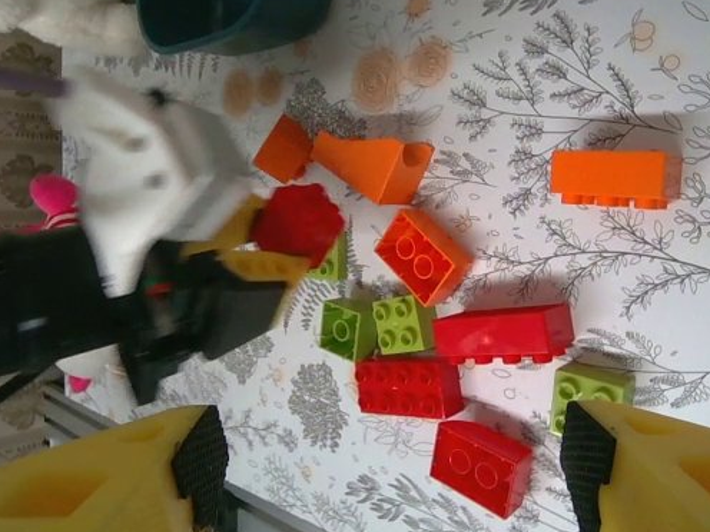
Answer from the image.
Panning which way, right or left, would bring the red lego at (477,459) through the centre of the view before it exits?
Right

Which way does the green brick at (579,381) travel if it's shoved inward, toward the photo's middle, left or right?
Left

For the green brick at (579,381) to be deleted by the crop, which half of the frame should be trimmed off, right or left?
Right

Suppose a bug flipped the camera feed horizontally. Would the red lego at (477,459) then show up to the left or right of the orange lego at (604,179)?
Right

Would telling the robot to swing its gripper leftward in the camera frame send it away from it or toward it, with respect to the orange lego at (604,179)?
Away from it

